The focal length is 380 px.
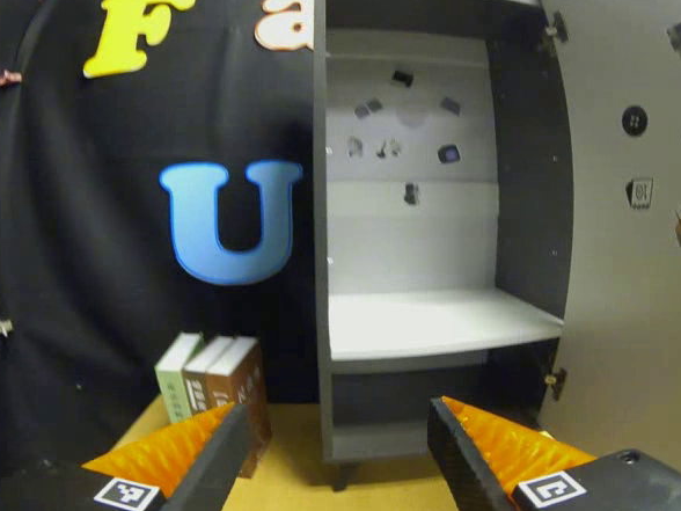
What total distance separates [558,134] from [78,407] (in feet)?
4.200

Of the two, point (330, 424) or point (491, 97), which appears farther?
point (491, 97)

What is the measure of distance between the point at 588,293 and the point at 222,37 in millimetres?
953

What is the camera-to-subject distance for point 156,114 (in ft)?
2.369

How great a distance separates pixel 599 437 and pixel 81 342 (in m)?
1.053

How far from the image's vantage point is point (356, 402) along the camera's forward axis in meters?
0.610

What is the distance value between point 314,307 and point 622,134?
0.735m

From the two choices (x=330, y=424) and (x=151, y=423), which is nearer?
(x=330, y=424)

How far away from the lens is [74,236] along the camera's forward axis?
698 mm

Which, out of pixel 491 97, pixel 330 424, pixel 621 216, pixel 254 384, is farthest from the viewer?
pixel 491 97

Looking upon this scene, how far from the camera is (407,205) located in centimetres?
72.4

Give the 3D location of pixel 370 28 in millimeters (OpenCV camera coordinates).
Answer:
(65, -528, 627)

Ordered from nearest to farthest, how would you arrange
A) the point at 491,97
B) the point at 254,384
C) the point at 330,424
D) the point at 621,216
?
the point at 621,216
the point at 330,424
the point at 254,384
the point at 491,97

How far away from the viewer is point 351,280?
0.740 metres

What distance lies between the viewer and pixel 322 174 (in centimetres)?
40.0

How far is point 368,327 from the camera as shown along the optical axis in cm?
53.6

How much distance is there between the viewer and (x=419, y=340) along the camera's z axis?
1.571 feet

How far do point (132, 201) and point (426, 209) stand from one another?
655mm

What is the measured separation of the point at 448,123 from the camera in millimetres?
703

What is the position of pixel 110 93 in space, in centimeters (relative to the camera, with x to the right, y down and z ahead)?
(-55.0, -43.2, 68.0)

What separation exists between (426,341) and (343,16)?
646 millimetres

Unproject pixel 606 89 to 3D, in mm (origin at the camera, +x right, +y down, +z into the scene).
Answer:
(342, -231, 335)

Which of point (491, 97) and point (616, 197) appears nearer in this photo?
point (616, 197)
